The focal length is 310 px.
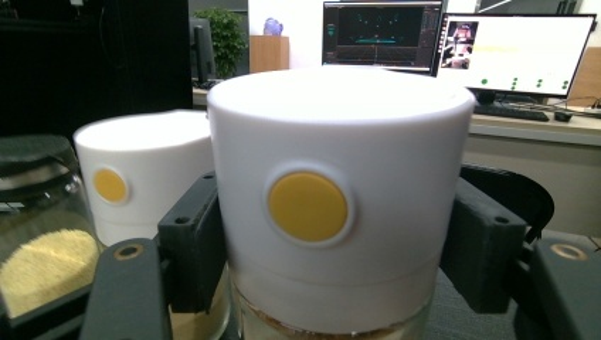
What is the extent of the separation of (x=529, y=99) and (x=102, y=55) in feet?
6.738

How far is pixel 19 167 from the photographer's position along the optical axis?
0.529ft

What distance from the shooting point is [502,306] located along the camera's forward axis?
7.3cm

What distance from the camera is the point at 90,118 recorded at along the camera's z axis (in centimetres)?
136.5

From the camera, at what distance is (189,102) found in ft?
4.463

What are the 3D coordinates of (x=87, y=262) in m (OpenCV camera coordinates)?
(-0.141, 0.063, 0.203)

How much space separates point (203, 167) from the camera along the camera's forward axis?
13.1 centimetres

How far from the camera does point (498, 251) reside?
0.226 ft

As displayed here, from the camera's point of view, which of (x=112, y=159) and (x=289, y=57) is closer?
(x=112, y=159)

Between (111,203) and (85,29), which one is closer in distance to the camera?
(111,203)

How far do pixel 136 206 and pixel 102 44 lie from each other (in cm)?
155.8

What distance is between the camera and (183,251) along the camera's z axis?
0.070m

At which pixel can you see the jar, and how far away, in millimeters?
(340, 206), 57 millimeters

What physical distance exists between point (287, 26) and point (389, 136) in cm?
470.5

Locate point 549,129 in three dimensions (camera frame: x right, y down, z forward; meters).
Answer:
(1.013, -0.158, 1.238)

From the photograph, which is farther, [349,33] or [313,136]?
[349,33]

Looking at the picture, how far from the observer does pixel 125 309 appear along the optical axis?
0.167 feet

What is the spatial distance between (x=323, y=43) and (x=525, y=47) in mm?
954
